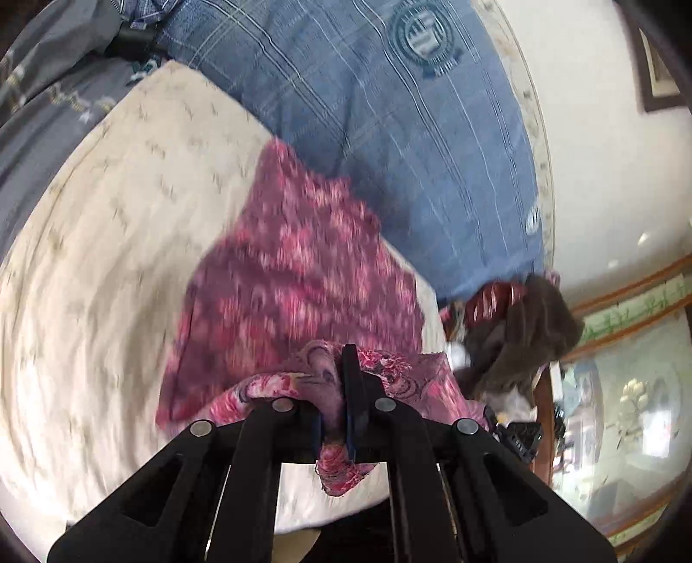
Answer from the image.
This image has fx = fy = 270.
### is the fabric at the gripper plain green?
No, it's purple and pink floral.

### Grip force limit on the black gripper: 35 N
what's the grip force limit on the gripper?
35 N

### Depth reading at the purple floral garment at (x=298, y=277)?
Its depth is about 308mm.

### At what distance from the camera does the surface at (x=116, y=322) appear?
Somewhere near 148mm.

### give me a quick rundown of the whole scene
A black gripper is over a piece of floral fabric lying on a cream patterned cover. Behind it is a large blue item with pale lines and a round emblem, with grey fabric off to the left. On the right there's some clutter, including dark brown cloth, next to a wood-trimmed glossy surface.

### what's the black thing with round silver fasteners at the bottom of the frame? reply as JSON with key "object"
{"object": "gripper"}

